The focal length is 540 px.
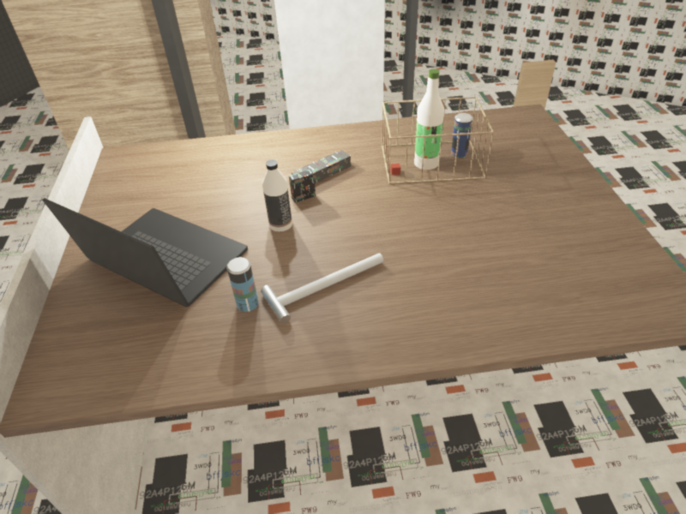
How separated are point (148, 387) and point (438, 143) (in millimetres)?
1051

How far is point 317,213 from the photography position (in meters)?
1.527

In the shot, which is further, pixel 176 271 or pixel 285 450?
pixel 285 450

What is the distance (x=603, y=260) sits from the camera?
1346 millimetres

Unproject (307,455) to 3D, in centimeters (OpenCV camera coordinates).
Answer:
(-12.3, 68.8, 185.6)

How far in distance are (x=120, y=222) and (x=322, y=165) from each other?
24.03 inches

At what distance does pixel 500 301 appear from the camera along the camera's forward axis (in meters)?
1.262

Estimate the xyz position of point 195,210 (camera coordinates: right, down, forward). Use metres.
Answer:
(-0.428, -0.136, 1.560)

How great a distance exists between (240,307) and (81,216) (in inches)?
16.00

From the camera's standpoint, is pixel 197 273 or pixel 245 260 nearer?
pixel 245 260

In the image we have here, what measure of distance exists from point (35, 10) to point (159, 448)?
198.2 cm

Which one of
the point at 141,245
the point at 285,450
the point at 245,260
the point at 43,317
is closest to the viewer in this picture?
the point at 141,245

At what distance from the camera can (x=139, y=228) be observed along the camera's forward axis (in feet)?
4.889

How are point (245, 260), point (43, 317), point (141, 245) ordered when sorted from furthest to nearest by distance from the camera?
point (43, 317), point (245, 260), point (141, 245)

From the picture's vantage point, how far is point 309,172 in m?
1.536

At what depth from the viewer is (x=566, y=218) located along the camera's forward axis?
1.472 m

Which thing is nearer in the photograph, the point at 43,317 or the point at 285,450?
the point at 43,317

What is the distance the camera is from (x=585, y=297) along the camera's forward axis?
126.0 centimetres

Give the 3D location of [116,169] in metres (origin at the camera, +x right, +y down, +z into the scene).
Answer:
(-0.734, -0.285, 1.734)

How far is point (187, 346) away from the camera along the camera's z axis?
119.8 cm

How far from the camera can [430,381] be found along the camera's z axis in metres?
2.053

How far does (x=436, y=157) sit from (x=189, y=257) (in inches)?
31.12

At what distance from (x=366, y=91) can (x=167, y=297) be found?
1795 millimetres
